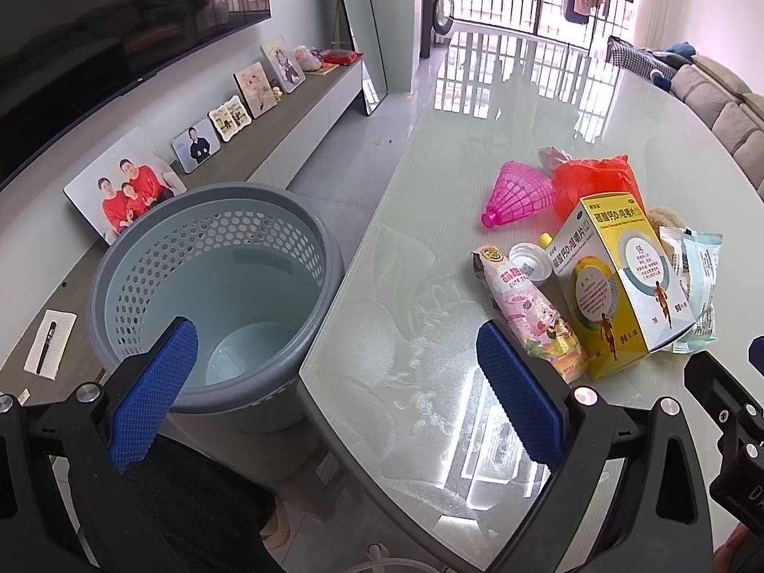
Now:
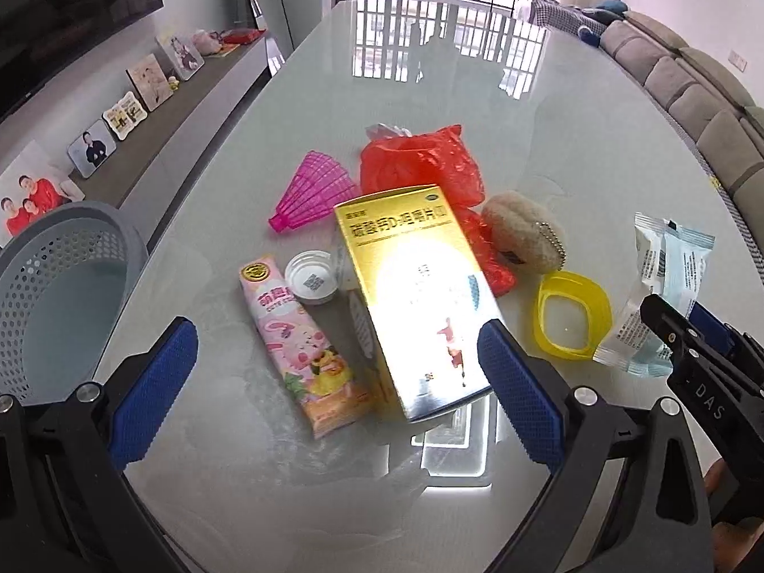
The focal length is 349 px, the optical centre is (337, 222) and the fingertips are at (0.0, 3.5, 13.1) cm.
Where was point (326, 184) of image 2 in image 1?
[533, 189]
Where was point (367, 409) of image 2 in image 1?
[586, 367]
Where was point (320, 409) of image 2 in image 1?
[563, 365]
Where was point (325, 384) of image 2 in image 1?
[561, 346]
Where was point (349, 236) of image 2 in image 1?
[595, 221]
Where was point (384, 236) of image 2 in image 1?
[614, 224]
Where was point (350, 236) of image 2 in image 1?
[596, 221]
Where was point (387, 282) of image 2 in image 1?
[623, 257]
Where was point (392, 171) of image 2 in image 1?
[590, 182]
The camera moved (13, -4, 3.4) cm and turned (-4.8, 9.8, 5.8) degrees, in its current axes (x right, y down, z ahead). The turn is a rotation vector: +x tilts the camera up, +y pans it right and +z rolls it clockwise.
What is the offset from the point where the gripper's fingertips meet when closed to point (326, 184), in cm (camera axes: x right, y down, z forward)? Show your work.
In image 1: (533, 189)
Lens distortion: too large to triangulate
Depth by eye ≈ 26.2 cm
Right of the camera = (x − centre x) × depth ÷ focal length = (326 − 337) × 26.2 ÷ 349 = -0.8 cm
Down from the camera = (y − centre y) × depth ÷ focal length = (184 − 222) × 26.2 ÷ 349 = -2.9 cm
Offset = (right, down, depth) − fingertips = (-0.8, -2.9, 26.2) − (0.0, 3.5, 13.1) = (-0.8, -6.4, 13.1) cm
Between the fingers? no
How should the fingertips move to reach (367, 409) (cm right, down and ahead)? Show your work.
In image 1: (586, 367)
Lens distortion: too large to triangulate
Depth by eye ≈ 18.1 cm
Right of the camera ≈ 1.7 cm
Down from the camera ≈ 10.9 cm
Offset = (right, down, depth) − fingertips = (1.7, 10.9, 18.1) − (0.0, 3.5, 13.1) = (1.7, 7.4, 5.0) cm
Between the fingers? no
